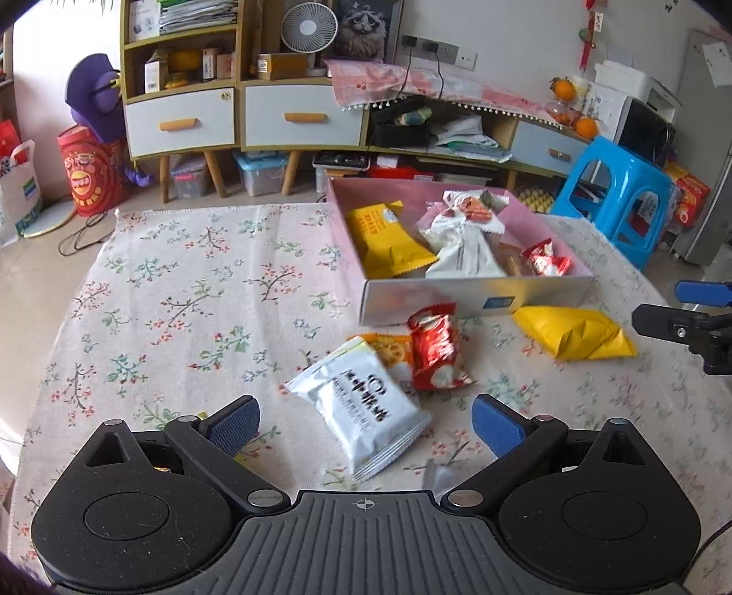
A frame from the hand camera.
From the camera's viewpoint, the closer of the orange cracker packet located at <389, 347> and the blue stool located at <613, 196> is the orange cracker packet.
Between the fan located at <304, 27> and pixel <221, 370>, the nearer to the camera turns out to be pixel <221, 370>.
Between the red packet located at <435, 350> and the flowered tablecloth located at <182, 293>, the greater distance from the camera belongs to the flowered tablecloth.
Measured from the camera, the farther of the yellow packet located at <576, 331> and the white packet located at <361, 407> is the yellow packet.
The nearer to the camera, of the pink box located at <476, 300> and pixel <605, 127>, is the pink box located at <476, 300>.
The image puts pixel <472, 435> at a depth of 21.9 centimetres.
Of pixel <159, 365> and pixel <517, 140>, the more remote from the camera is pixel <517, 140>.
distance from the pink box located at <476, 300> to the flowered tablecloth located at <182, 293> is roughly 26.4 centimetres
